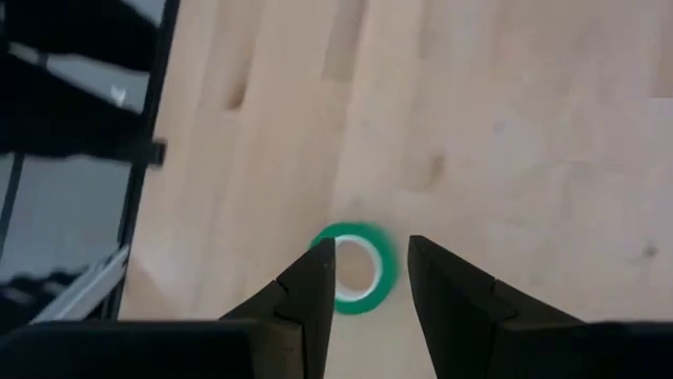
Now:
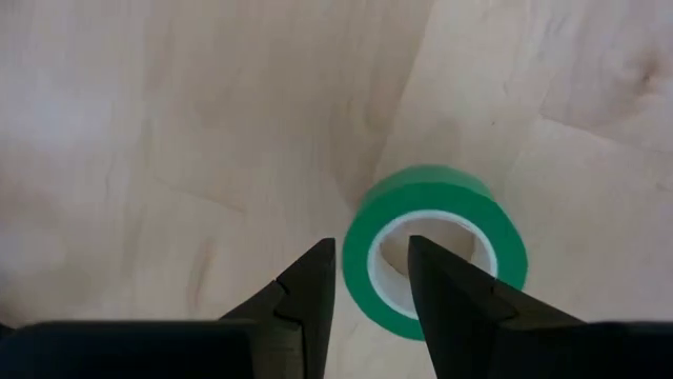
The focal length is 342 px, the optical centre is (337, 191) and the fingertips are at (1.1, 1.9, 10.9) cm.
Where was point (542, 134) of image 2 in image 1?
[400, 197]
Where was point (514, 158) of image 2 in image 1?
[391, 210]
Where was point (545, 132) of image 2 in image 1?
[401, 195]
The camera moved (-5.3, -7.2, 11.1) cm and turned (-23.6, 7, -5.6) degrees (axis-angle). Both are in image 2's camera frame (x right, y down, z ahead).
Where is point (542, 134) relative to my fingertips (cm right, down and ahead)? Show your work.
Same point in image 1: (400, 197)
Lens distortion: small
Without the rotation = (400, 197) rotated by (23.6, -7, 5.6) degrees = (367, 55)
Disparity in x = 367 - 542 = -175 px
Pixels from centre = 367 - 337 = 30 px
Depth = (focal length · move right - pixels from centre · move ahead) / disparity = (342 · (-5.3) - 30 · 11.1) / (-175) = (-1812.6 - 333) / (-175) = -2145.6 / (-175) = 12.3 cm
Right of the camera = (x - centre x) · depth / focal length = (542 - 337) · 12.3 / 342 = 7.4 cm
Down from the camera = (y - centre y) · depth / focal length = (134 - 191) · 12.3 / 342 = -2.1 cm
From the fingertips = (right, down, depth) - fingertips = (7.4, -2.1, 12.3) - (1.1, 1.9, 10.9) = (6.3, -4.0, 1.4) cm
Between the fingers? no
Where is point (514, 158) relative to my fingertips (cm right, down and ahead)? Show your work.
Same point in image 1: (391, 210)
Lens distortion: small
Without the rotation = (391, 210) rotated by (23.6, -7, 5.6) degrees = (355, 68)
Disparity in x = 355 - 514 = -159 px
Pixels from centre = 355 - 337 = 18 px
Depth = (focal length · move right - pixels from centre · move ahead) / disparity = (342 · (-5.3) - 18 · 11.1) / (-159) = (-1812.6 - 199.8) / (-159) = -2012.4 / (-159) = 12.7 cm
Right of the camera = (x - centre x) · depth / focal length = (514 - 337) · 12.7 / 342 = 6.6 cm
Down from the camera = (y - centre y) · depth / focal length = (158 - 191) · 12.7 / 342 = -1.2 cm
From the fingertips = (right, down, depth) - fingertips = (6.6, -1.2, 12.7) - (1.1, 1.9, 10.9) = (5.5, -3.1, 1.8) cm
Between the fingers? no
